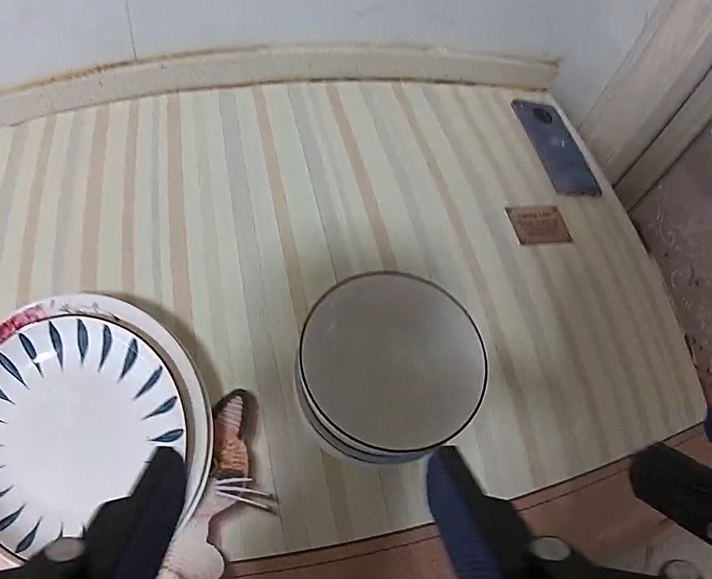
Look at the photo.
Input: Point to the striped cream-and-tan countertop, then give the depth in millimetres.
Output: x=158, y=202, 420 mm
Input: Depth estimate for the spot at x=44, y=378, please.
Output: ~307 mm.
